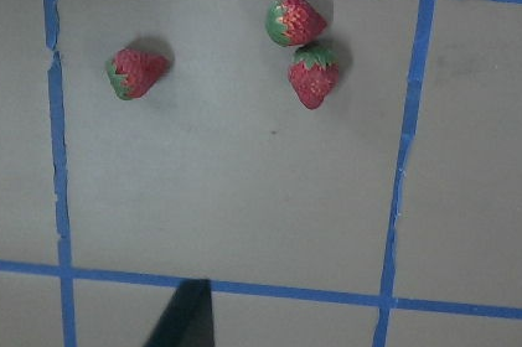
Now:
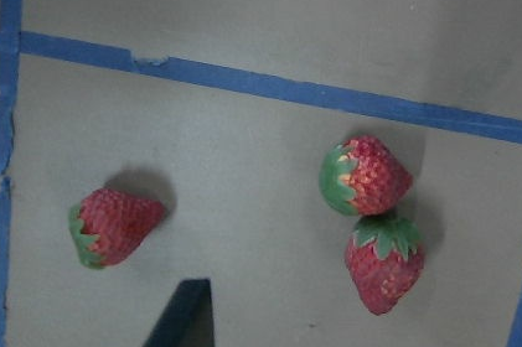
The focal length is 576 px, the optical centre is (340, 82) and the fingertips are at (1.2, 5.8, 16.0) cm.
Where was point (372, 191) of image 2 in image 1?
[298, 25]
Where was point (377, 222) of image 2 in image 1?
[305, 49]
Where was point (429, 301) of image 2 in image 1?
[348, 106]
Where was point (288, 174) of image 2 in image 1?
[246, 29]
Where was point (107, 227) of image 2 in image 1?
[132, 69]
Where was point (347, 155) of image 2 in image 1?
[281, 5]
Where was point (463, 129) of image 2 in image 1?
out of view
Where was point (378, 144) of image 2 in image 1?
out of view
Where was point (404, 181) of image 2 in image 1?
[320, 22]
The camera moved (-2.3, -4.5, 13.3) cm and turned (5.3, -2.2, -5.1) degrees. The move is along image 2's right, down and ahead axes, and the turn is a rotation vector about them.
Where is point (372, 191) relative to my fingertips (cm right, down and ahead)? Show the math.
Match in image 1: (298, 25)
Lens distortion: small
Without the rotation = (298, 25) rotated by (-5.3, 2.2, 5.1) degrees = (323, 76)
Disparity in y = 76 - 191 = -115 px
Pixels from centre = 76 - 82 = -6 px
Depth = (focal length × move down - pixels from centre × move ahead) / disparity = (576 × (-4.5) - (-6) × 13.3) / (-115) = (-2592 - (-79.8)) / (-115) = -2512.2 / (-115) = 21.8 cm
Right of the camera = (x - centre x) × depth / focal length = (372 - 340) × 21.8 / 576 = 1.2 cm
Down from the camera = (y - centre y) × depth / focal length = (191 - 82) × 21.8 / 576 = 4.1 cm
Offset = (right, down, depth) - fingertips = (1.2, 4.1, 21.8) - (1.2, 5.8, 16.0) = (0.0, -1.7, 5.8) cm
Between the fingers? no
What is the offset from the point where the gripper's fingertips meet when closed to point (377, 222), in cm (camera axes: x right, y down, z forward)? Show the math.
Match in image 1: (305, 49)
Lens distortion: small
Without the rotation = (305, 49) rotated by (-5.3, 2.2, 5.1) degrees = (328, 100)
Disparity in y = 100 - 222 = -122 px
Pixels from centre = 100 - 82 = 18 px
Depth = (focal length × move down - pixels from centre × move ahead) / disparity = (576 × (-4.5) - 18 × 13.3) / (-122) = (-2592 - 239.4) / (-122) = -2831.4 / (-122) = 23.2 cm
Right of the camera = (x - centre x) × depth / focal length = (377 - 340) × 23.2 / 576 = 1.5 cm
Down from the camera = (y - centre y) × depth / focal length = (222 - 82) × 23.2 / 576 = 5.6 cm
Offset = (right, down, depth) - fingertips = (1.5, 5.6, 23.2) - (1.2, 5.8, 16.0) = (0.3, -0.2, 7.2) cm
Between the fingers? no
